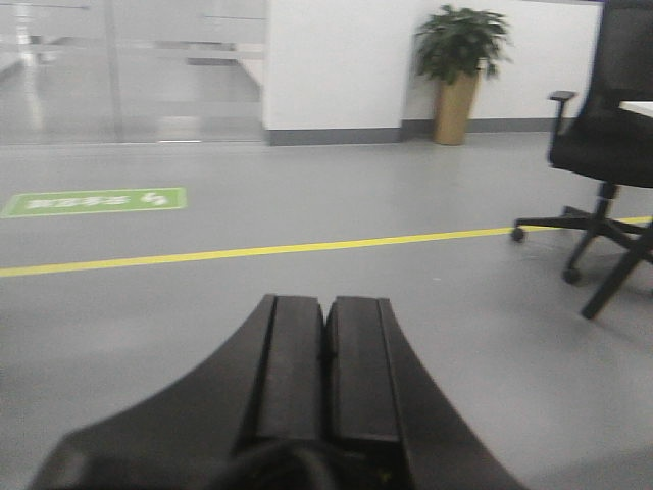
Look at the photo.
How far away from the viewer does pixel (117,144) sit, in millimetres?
Estimated at 3307 millimetres.
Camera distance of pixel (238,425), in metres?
Estimated at 0.079 metres.
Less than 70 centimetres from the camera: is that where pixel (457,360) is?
No.
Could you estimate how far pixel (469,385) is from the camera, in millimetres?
It's 1421 millimetres away.
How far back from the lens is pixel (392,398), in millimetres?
Its depth is about 91 millimetres.
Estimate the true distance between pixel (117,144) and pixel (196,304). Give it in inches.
Close to 78.1 inches.
